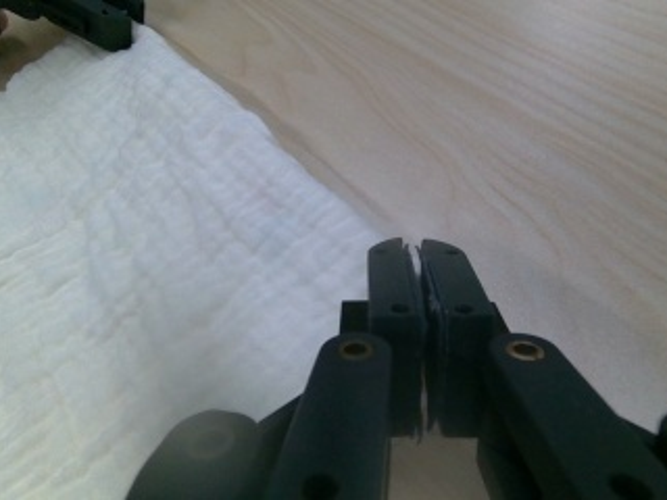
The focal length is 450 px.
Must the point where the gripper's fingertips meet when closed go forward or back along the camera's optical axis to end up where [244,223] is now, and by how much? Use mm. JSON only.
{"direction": "forward", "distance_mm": 33}

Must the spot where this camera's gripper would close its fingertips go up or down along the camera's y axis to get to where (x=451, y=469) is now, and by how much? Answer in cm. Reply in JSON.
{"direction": "down", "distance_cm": 4.4}

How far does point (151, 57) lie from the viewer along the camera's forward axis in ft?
0.775

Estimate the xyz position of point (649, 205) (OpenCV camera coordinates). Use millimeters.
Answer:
(87, -12, 117)

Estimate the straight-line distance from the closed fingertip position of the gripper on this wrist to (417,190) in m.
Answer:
0.042

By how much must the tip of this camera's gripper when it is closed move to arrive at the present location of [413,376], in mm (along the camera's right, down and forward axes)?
(-5, 15, -34)

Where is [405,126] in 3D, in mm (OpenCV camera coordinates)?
(26, -44, 160)

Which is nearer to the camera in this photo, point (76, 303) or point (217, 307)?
point (217, 307)

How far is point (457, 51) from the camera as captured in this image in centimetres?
17.2

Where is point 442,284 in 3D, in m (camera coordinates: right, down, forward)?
(0.020, 0.006, 0.082)

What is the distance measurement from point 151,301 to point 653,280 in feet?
0.449

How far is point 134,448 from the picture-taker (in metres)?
0.104

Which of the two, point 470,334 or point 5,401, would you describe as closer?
point 470,334

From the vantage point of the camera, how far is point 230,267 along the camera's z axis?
13.2 cm

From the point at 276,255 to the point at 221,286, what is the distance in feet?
0.056

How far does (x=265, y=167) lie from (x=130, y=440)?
94mm

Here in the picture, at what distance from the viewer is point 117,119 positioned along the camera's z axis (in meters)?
0.209

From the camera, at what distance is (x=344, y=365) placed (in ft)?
0.216

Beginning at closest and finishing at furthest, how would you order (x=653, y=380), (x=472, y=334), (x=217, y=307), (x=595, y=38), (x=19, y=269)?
(x=472, y=334), (x=653, y=380), (x=217, y=307), (x=595, y=38), (x=19, y=269)

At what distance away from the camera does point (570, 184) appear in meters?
0.128

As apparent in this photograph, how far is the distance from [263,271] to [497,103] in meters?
0.098

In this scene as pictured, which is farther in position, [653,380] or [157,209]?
[157,209]

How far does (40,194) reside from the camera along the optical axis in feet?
0.651

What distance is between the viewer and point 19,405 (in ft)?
0.414

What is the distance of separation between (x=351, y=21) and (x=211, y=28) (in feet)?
0.265

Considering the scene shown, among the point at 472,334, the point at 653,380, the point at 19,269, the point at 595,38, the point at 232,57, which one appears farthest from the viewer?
the point at 232,57

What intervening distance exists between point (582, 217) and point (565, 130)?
0.109ft
